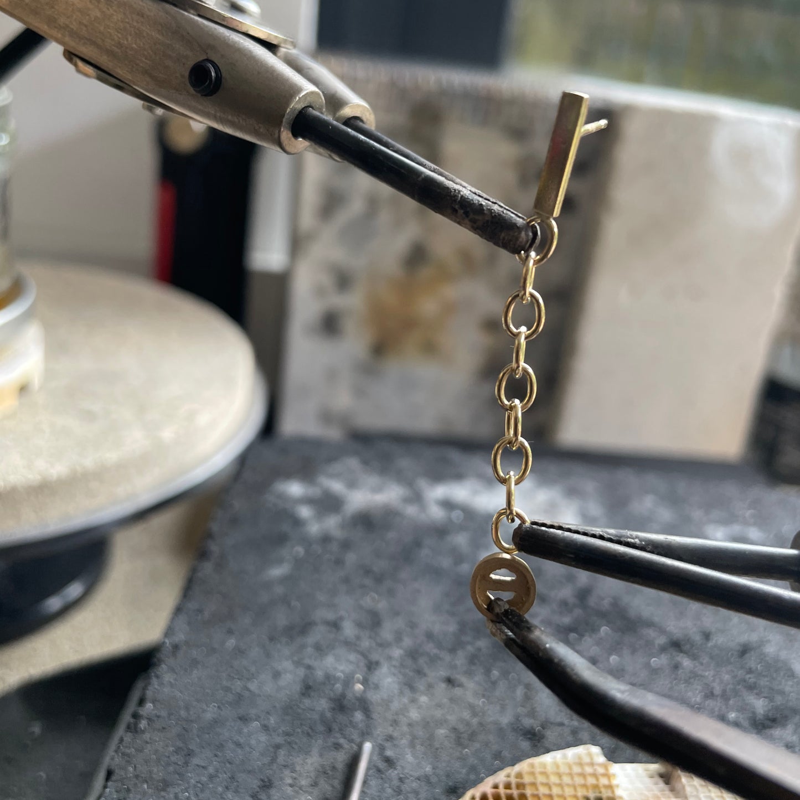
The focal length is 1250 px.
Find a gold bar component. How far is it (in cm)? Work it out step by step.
Pixel: (562, 151)
Endpoints: (543, 215), (580, 92)
Size in the image = √((580 - 543)² + (215 - 92)²) = 128 px
Real size ≈ 1.5 cm
Distance = focal length × real size / size in the image = 1250 × 1.5 / 128 = 14.6 cm
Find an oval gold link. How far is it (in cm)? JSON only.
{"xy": [510, 494], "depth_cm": 15.8}
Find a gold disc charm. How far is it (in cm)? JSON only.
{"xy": [502, 582], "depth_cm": 16.2}
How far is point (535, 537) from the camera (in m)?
0.155
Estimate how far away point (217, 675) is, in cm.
22.8
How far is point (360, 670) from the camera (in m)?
0.234
